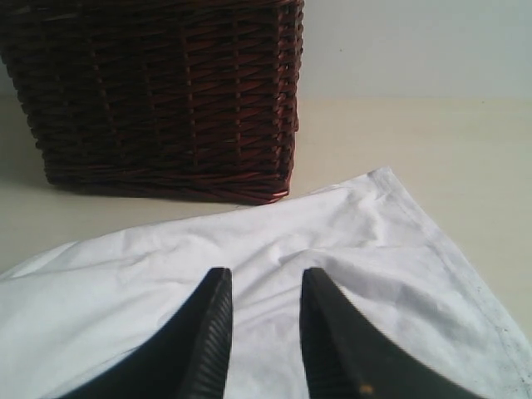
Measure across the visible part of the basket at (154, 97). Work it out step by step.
Actual size ~ 27.0 cm
Opposite edges: (21, 102), (295, 102)
Apparent size = 295 - 21 = 274 px
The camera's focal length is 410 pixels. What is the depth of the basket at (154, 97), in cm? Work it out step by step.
Depth = focal length * actual size / apparent size = 410 * 27.0 / 274 = 40.4 cm
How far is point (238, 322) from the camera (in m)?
0.313
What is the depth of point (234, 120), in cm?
39.6
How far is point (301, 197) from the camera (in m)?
0.439
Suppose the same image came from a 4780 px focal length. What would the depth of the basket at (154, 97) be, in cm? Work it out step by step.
Depth = focal length * actual size / apparent size = 4780 * 27.0 / 274 = 471.0 cm
